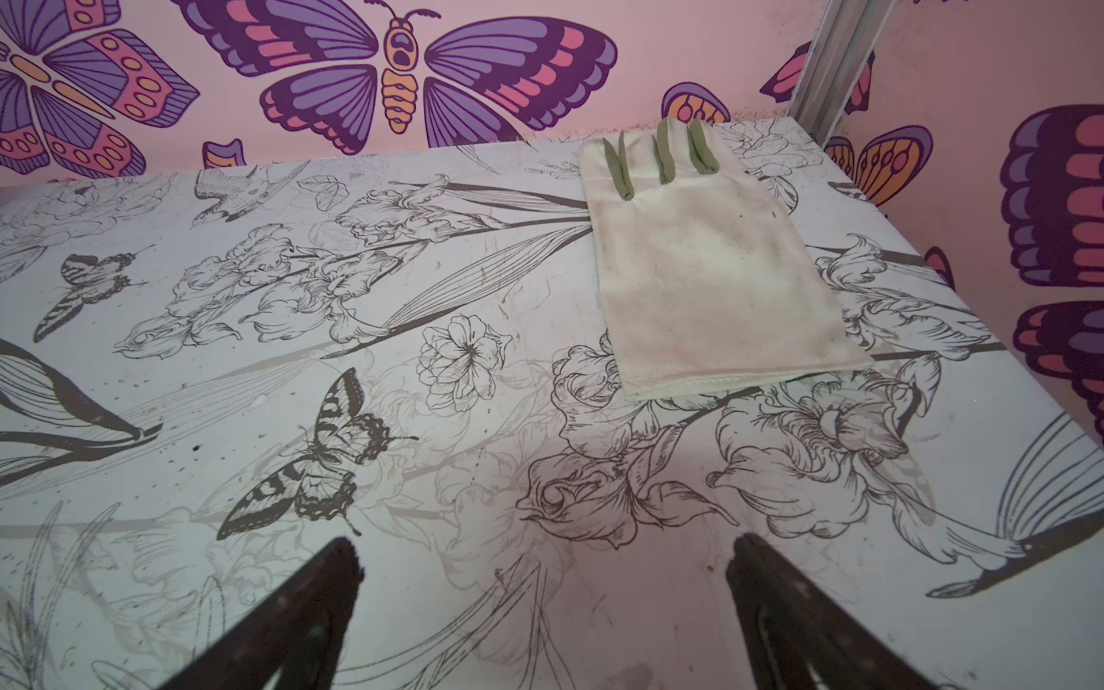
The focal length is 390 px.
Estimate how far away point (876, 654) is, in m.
0.061
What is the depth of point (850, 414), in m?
0.192
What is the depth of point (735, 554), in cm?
9.5
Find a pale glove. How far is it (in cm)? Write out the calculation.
Location: (705, 268)
Opposite edges: (597, 273), (800, 237)
Apparent span = √((800 − 597)² + (273 − 237)²) = 206 px
True span ≈ 13.1 cm
Depth = focal length × true span ÷ apparent span = 390 × 13.1 ÷ 206 = 24.8 cm
